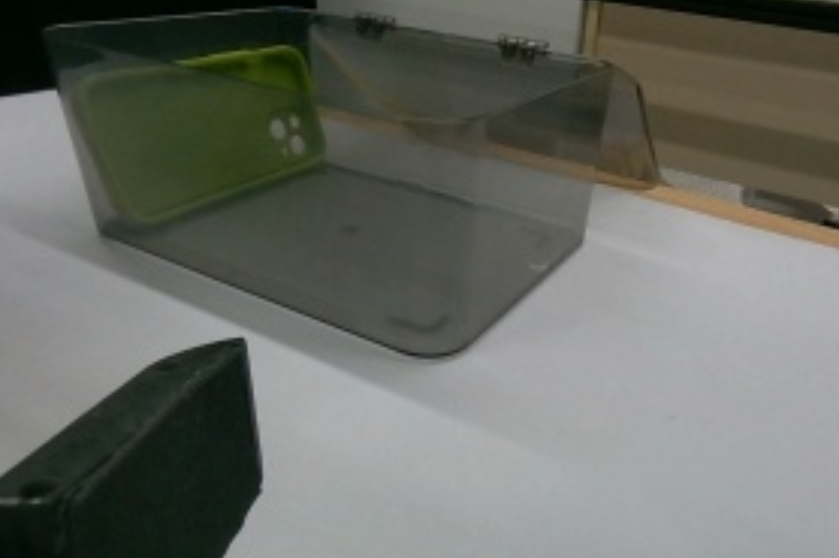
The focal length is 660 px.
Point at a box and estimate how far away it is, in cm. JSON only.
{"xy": [342, 161], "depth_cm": 24.0}
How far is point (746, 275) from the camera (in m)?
0.363
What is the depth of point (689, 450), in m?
0.236
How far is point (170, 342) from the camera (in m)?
0.266
